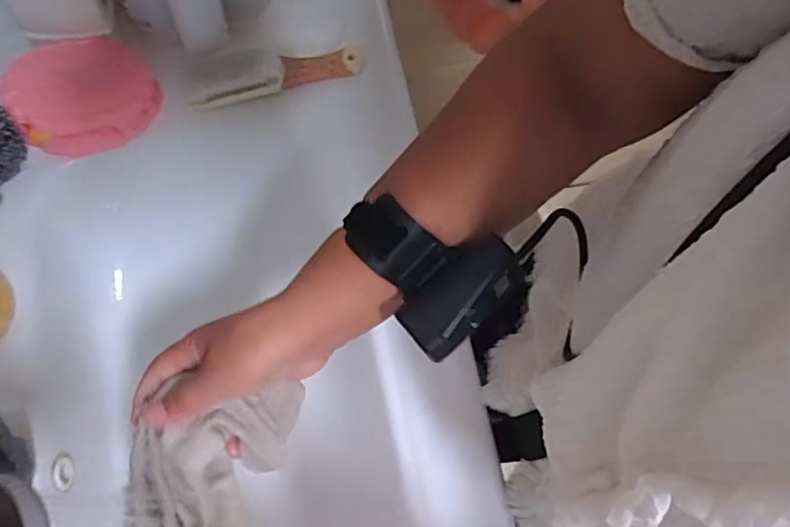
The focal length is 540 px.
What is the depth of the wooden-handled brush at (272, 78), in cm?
49.4
